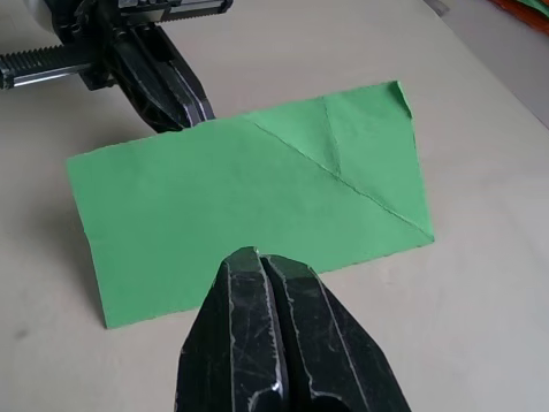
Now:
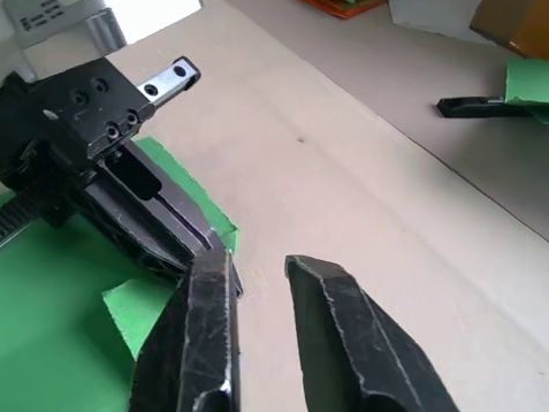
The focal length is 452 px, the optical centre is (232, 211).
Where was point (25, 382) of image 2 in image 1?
out of view
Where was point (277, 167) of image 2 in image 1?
[523, 338]
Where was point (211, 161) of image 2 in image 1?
[433, 312]
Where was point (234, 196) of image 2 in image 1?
[459, 375]
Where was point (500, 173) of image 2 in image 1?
out of view
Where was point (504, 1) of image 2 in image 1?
out of view
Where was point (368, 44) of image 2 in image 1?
out of view
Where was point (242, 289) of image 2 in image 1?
out of view
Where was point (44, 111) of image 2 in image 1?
moved
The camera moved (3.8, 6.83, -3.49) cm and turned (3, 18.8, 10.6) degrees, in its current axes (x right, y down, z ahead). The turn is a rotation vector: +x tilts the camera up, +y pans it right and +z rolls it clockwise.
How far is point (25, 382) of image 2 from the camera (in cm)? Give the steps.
Match in image 1: out of view, so can't triangulate
Depth by eye ≈ 15.4 cm
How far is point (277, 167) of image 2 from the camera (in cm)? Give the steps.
Match in image 1: (523, 338)
Lens distortion: too large to triangulate
Depth by eye ≈ 24.2 cm
